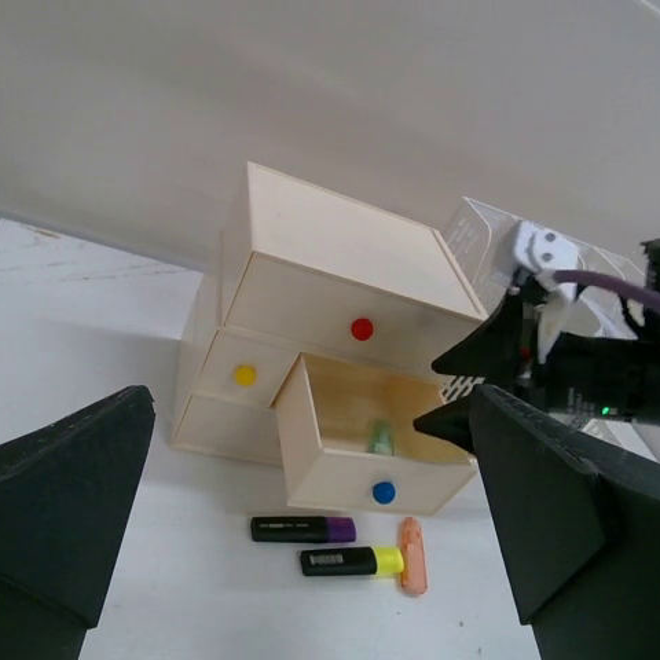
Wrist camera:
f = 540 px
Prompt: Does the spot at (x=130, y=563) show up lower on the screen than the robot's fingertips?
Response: Yes.

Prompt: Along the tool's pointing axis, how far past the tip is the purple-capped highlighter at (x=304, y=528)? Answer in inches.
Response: 3.9 inches or so.

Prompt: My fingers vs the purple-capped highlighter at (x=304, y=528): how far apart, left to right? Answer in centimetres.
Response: That's 1.6 centimetres left.

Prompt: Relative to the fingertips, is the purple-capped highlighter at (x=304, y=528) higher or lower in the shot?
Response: The purple-capped highlighter at (x=304, y=528) is lower in the shot.

